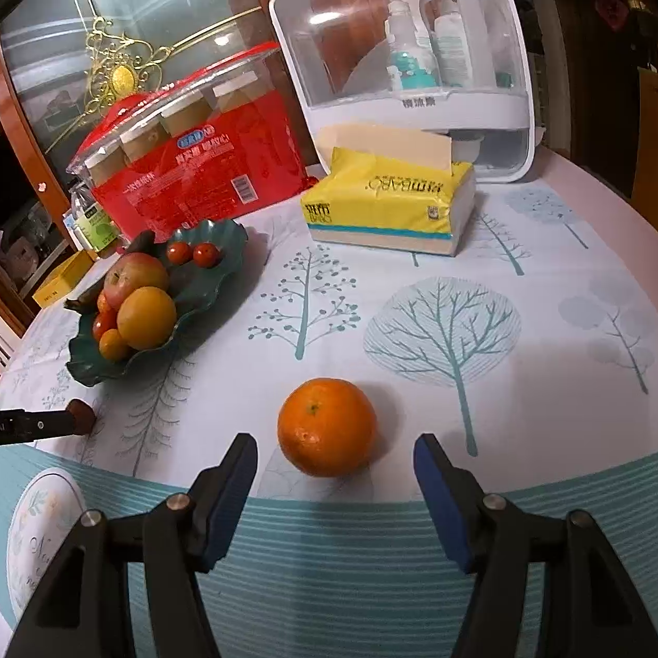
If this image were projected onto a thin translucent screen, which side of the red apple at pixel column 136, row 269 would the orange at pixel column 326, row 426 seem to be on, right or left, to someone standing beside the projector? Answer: right
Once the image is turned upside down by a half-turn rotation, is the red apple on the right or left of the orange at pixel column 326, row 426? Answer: right
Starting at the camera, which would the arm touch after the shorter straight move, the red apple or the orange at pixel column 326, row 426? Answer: the orange
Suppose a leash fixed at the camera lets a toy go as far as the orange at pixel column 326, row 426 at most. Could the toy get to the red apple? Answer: no
